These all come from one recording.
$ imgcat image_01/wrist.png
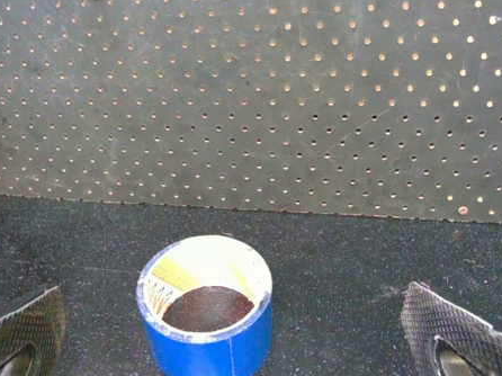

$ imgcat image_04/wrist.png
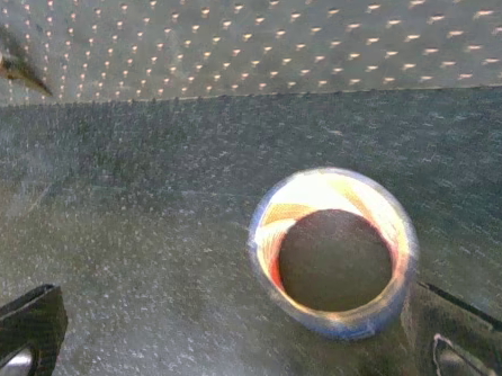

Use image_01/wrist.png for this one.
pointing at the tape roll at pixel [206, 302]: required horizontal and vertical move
Go 1.0 inches to the left and 6.0 inches down.
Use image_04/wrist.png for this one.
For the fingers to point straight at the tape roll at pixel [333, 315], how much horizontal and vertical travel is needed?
That's 1.9 inches to the right and 3.0 inches down.
